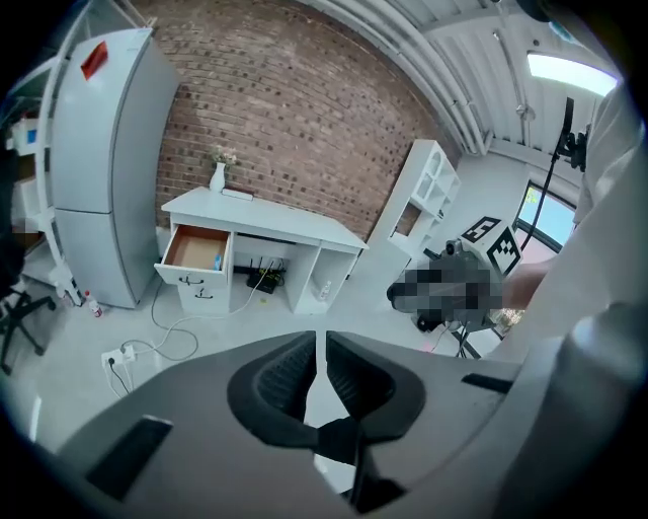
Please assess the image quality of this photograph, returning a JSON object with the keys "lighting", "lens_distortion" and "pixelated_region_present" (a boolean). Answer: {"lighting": "bright indoor lighting", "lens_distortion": "strong fisheye curvature with dark corners", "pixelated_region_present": true}
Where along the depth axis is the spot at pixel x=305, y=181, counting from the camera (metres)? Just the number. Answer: 1.33
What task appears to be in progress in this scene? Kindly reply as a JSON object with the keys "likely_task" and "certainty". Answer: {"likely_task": "possibly a manipulation task involving the desk, such as opening or closing a drawer or handling an item in it", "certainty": "low, as the gripper is not holding or touching any visible object"}
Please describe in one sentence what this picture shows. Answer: A wide-angle view from a gripper-mounted camera shows a room with a white desk against a brick wall, a tall refrigerator to the left, a white shelf unit to the right, and dark gripper fingers in the foreground.
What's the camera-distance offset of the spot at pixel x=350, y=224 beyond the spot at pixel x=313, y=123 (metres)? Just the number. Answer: 0.75
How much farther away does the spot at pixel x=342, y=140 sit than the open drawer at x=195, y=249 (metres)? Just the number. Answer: 0.53
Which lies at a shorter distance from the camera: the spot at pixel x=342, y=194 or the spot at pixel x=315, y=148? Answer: spot at pixel x=315, y=148
